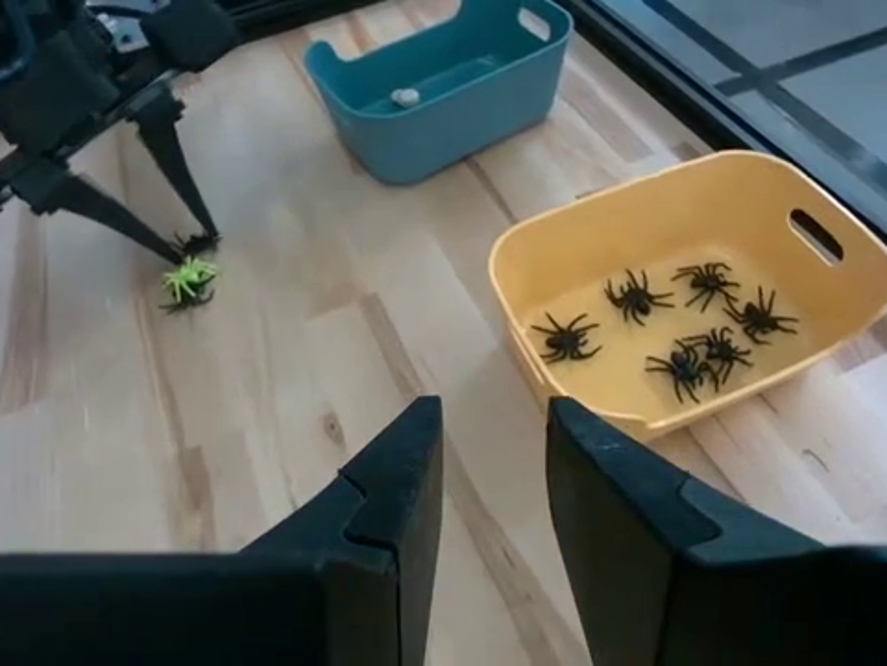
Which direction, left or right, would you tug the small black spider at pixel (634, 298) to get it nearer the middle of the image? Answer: left
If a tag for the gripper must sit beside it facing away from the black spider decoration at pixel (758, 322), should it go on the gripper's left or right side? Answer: left
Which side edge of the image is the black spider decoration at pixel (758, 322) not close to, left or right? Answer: left
